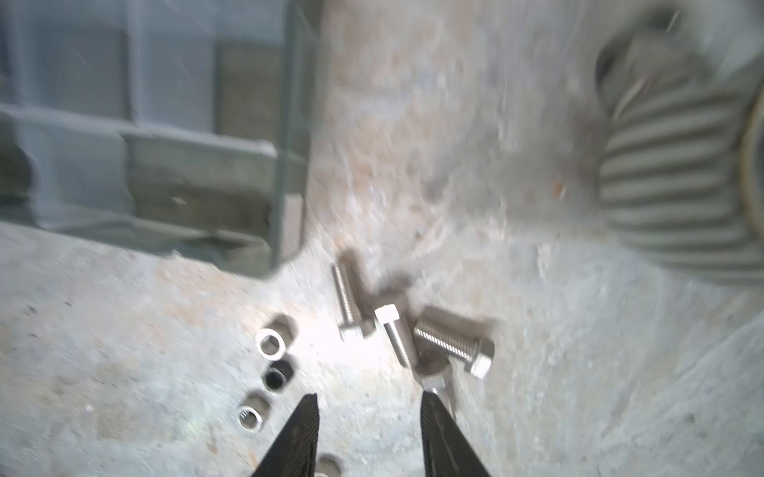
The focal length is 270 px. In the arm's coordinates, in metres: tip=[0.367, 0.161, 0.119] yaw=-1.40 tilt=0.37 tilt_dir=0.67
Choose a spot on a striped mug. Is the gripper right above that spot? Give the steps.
Striped mug: pixel (677, 173)
Where the gripper would land: (388, 320)
Gap right in the picture ≈ 0.112 m
Gap up in the picture ≈ 0.077 m
Picture right, in the arm's axes = (cos(yaw), sin(yaw)) = (cos(-1.40), sin(-1.40)) = (0.170, -0.985)
Picture up, in the arm's axes = (-sin(yaw), cos(yaw)) = (0.985, 0.170)
Move = gap right × picture right + gap up × picture up = 0.112 × (0.170, -0.985) + 0.077 × (0.985, 0.170) = (0.095, -0.097) m
New position = tip + move = (0.367, 0.161) + (0.095, -0.097) = (0.462, 0.064) m
Distance to move = √(0.095² + (-0.097)²) = 0.136 m
Lined up (within 0.02 m)? 0.136 ≥ 0.02, so no
